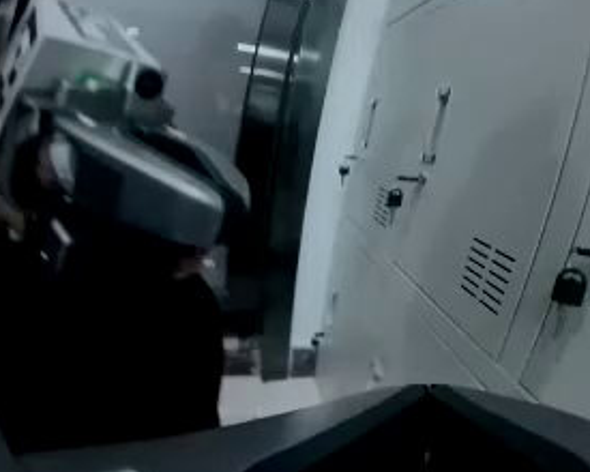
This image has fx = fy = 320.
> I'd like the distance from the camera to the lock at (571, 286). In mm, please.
approximately 166 mm
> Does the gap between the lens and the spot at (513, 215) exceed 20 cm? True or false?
true
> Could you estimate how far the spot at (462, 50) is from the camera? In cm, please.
approximately 36.1 cm
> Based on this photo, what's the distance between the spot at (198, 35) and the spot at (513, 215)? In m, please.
approximately 0.912 m
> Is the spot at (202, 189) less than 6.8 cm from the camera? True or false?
false
